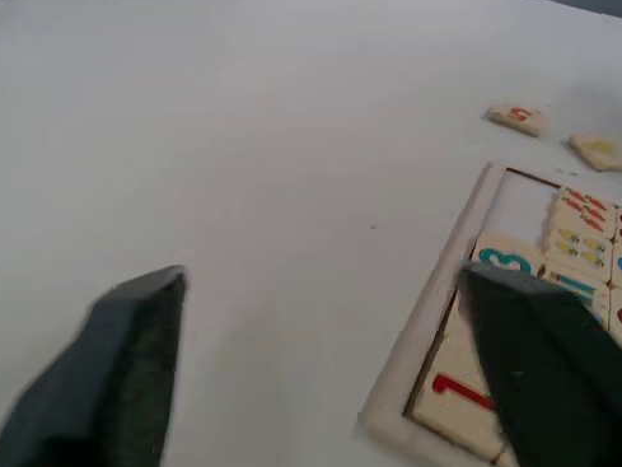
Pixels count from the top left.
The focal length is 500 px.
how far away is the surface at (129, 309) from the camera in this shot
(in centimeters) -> 7 cm
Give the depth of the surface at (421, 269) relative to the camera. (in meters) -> 0.21 m
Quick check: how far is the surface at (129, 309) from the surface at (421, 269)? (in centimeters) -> 16 cm
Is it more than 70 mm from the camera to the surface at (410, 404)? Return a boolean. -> true
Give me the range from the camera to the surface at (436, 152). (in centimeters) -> 30 cm
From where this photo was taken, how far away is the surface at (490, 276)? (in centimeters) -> 9 cm
